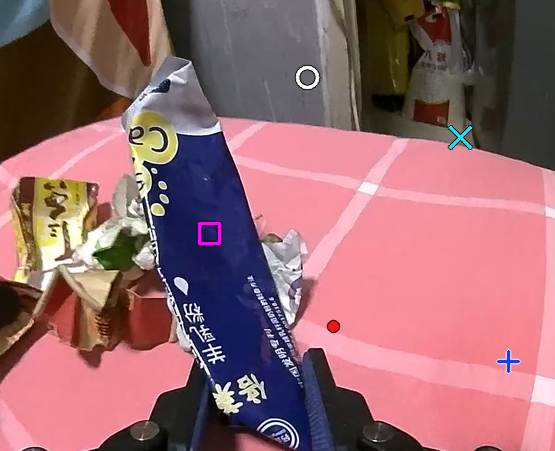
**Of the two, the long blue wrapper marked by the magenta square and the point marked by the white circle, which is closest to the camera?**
long blue wrapper marked by the magenta square

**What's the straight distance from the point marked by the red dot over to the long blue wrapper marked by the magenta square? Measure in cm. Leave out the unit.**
5.8

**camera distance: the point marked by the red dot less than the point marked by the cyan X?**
Yes

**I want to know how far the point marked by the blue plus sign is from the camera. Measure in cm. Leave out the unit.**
10.1

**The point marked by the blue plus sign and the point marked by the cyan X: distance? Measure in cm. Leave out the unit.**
138.9

